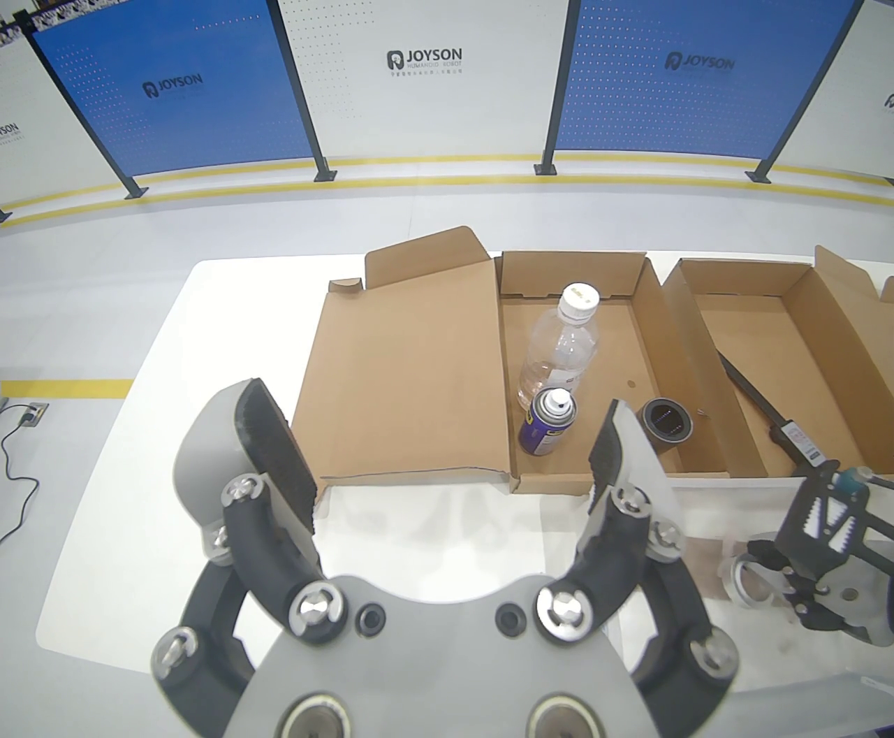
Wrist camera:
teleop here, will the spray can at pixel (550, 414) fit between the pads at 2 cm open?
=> No
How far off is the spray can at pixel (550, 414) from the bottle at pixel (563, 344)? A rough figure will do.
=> 6 cm
